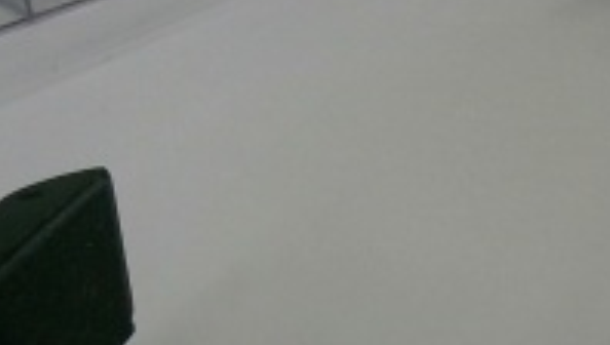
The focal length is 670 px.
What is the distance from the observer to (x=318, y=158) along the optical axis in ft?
0.76

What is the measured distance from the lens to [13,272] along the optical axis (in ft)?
0.23

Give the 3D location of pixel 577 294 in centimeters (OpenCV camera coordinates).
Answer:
(7.9, 3.5, 18.4)

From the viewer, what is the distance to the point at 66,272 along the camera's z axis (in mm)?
80

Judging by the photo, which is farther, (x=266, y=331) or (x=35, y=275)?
(x=266, y=331)

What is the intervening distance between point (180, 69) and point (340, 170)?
87mm

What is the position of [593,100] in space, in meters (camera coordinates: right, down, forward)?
(0.120, -0.030, 0.268)

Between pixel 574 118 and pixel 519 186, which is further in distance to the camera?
pixel 574 118

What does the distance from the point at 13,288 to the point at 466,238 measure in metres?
0.15

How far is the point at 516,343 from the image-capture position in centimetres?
17.0

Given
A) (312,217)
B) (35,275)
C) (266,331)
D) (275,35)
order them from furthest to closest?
(275,35) → (312,217) → (266,331) → (35,275)

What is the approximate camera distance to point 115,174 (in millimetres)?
224

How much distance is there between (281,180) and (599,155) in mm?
118

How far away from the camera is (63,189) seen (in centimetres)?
8.5

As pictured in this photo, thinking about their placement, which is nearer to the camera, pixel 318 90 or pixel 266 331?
pixel 266 331

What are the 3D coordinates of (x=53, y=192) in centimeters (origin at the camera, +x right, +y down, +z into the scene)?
(-2.9, 0.3, 8.4)

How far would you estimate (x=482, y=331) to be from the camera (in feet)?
0.57

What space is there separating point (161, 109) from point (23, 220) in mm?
178

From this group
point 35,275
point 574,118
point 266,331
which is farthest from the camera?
point 574,118

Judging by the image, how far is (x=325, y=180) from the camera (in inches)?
8.76

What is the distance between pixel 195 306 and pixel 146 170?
61 millimetres

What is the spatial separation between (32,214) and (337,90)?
0.20 metres

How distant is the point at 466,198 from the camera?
21.7 centimetres
